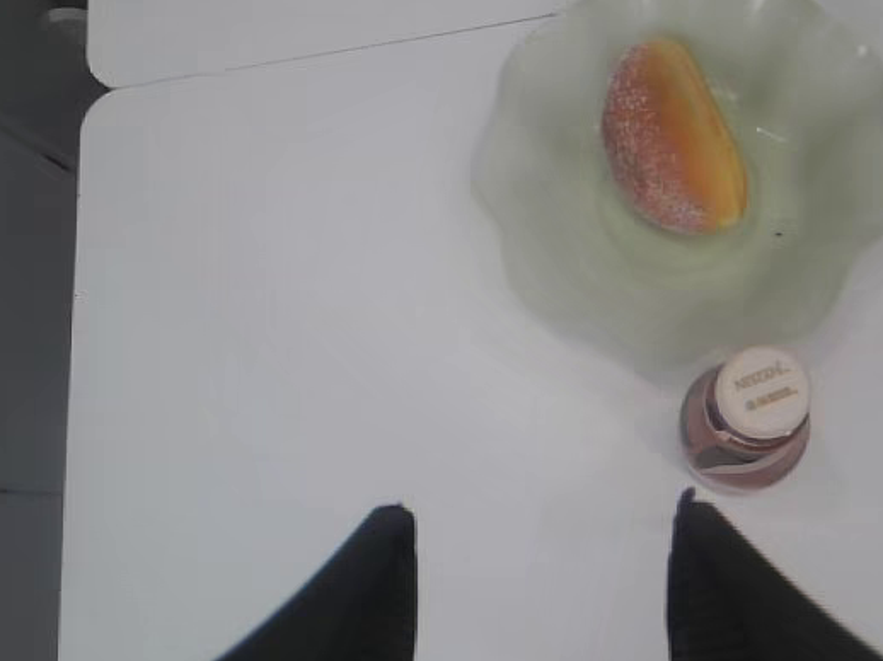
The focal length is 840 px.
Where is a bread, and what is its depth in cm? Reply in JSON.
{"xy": [679, 167], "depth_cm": 42.5}
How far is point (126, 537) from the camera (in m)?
0.496
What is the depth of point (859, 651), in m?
0.082
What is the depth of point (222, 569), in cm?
48.1
